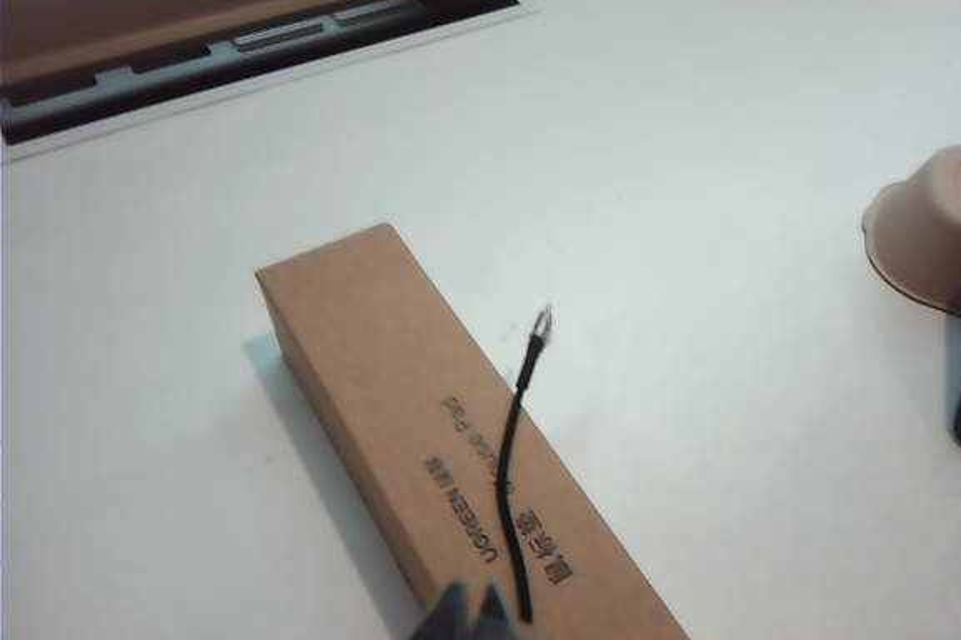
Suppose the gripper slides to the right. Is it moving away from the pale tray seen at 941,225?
No.
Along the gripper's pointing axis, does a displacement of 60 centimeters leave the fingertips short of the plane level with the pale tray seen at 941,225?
No.
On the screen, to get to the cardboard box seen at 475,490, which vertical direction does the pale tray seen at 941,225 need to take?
Down.
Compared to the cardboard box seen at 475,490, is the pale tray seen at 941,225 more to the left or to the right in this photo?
Right.
